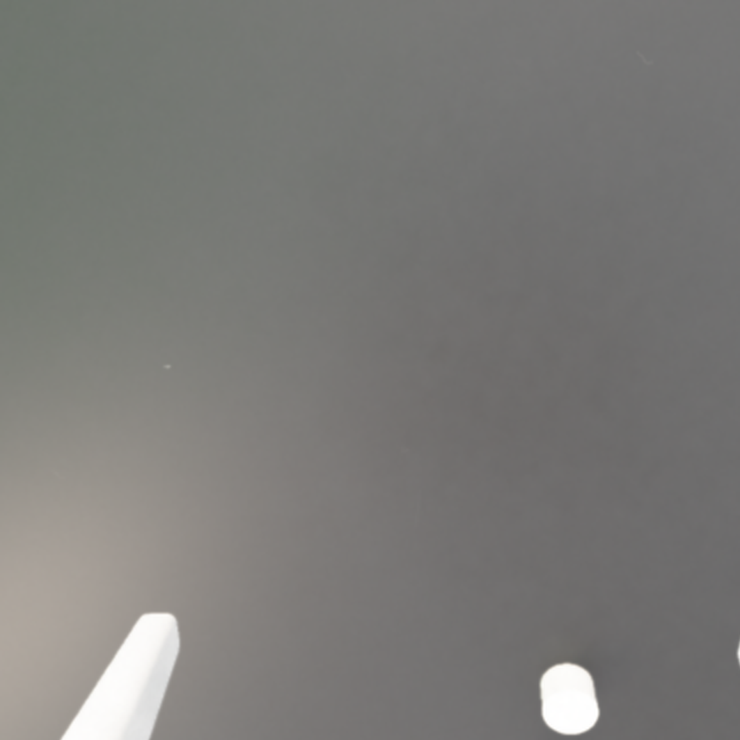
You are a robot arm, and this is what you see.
Give the sideways, vertical and forward/back distances from the fingertips to the cap. (in millimetres)
Travel 38 mm right, 80 mm down and 58 mm forward.

How far off is the point at [606, 664] from the fingertips in each gripper direction? (in millimetres)
51 mm right, 77 mm down and 69 mm forward in the gripper frame.

Is the target, the point at [215, 519], left or right of where the fingers are?
I'd say left.

How far do I shift left or right to line up with the point at [236, 556]? (in millimetres)
From here, 64 mm left.

How far in front of the end effector tip, along its axis, is the point at [236, 556]? (in millimetres)
The point at [236, 556] is 83 mm ahead.

Tell me the along-axis distance from the gripper's tips to the point at [215, 519]. (in millimetres)
Approximately 85 mm.

